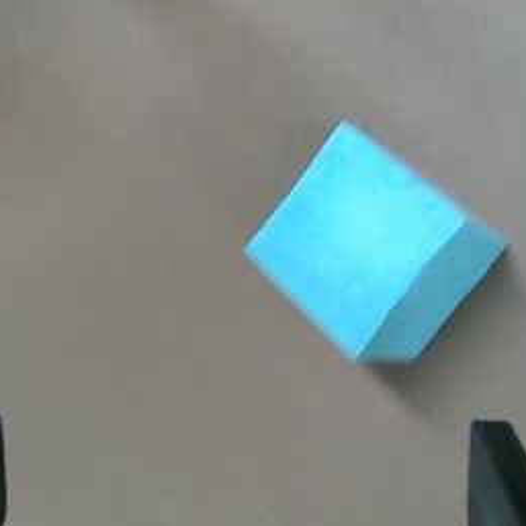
> More than 4 cm wide: is that true of the block at pixel (369,236)? True or false?
true
> Let me know the depth of the block at pixel (369,236). I need it in cm.
27.1 cm
